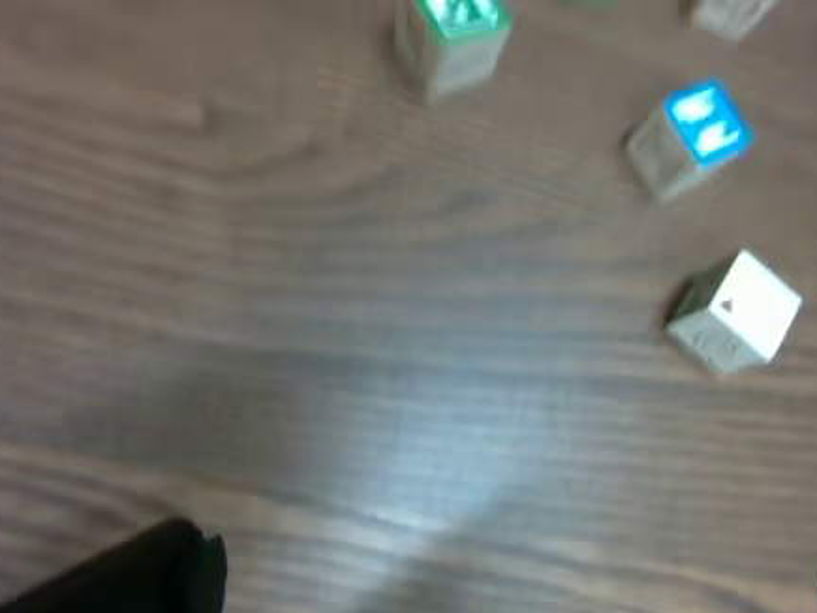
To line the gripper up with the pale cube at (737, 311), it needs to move 8.5 cm right.
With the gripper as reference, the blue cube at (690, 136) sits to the right.
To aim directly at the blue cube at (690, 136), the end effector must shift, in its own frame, up.
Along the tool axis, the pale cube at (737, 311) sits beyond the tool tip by 12.9 cm.
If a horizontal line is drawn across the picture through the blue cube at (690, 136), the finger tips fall below it.
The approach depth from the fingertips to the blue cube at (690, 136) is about 17.1 cm.
